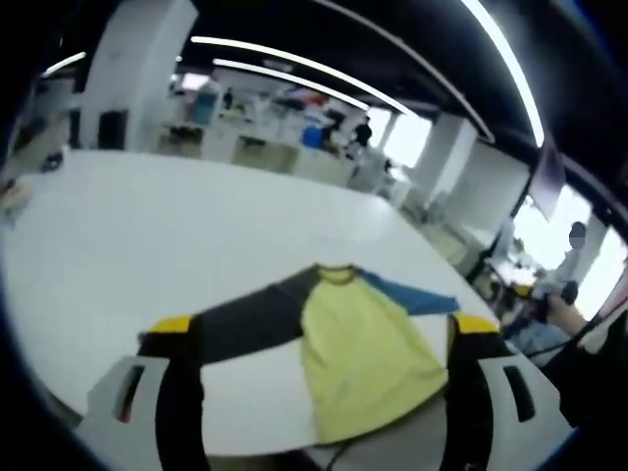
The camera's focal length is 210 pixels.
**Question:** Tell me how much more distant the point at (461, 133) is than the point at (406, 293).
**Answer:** About 9.1 ft further away.

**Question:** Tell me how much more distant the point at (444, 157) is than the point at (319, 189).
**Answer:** About 8.4 ft further away.

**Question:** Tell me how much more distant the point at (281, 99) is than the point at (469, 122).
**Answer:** About 5.6 ft further away.

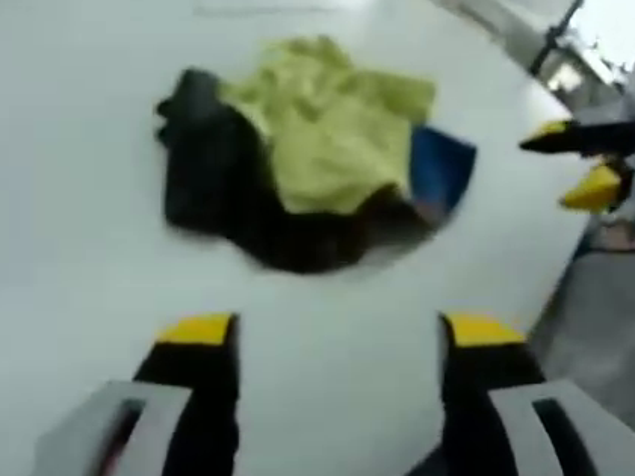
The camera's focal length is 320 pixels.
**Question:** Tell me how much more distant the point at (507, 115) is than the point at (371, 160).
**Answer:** About 0.7 ft further away.

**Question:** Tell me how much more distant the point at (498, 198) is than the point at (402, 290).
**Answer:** About 0.3 ft further away.

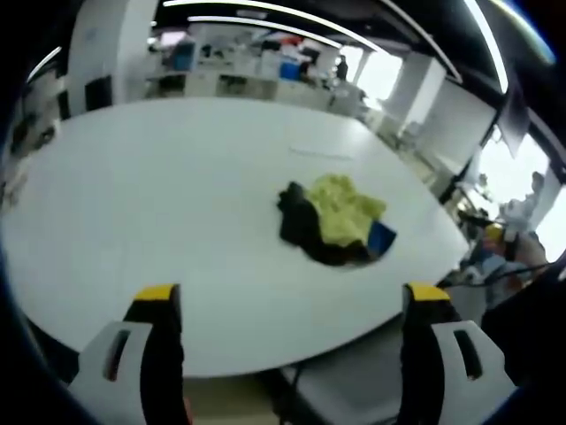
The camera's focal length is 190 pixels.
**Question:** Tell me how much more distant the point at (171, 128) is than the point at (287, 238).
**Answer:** About 0.6 ft further away.

